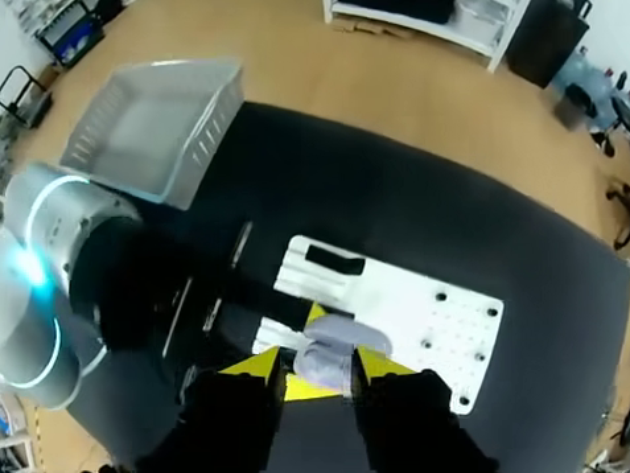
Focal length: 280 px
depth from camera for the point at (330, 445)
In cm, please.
Around 28.2 cm

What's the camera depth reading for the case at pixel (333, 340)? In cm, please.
Around 14.3 cm

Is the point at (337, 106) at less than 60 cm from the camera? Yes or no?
No

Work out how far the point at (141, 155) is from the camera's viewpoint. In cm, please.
Around 42.0 cm

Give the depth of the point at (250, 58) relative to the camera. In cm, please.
Around 145.3 cm

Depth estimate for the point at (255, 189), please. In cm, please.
Around 38.0 cm

